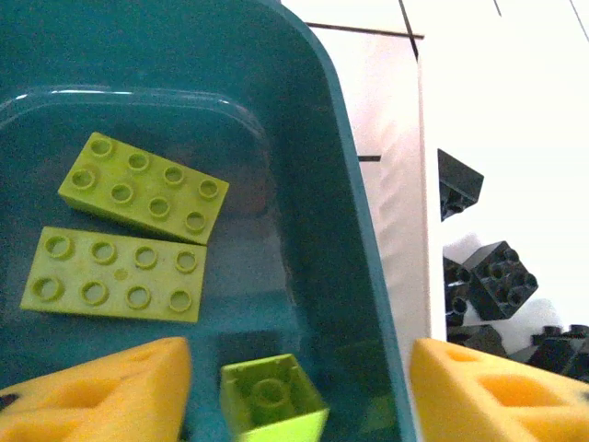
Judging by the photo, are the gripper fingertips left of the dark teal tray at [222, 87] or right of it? Right
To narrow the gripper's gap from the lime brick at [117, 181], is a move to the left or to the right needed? Left
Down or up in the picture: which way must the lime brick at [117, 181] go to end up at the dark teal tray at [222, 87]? Up
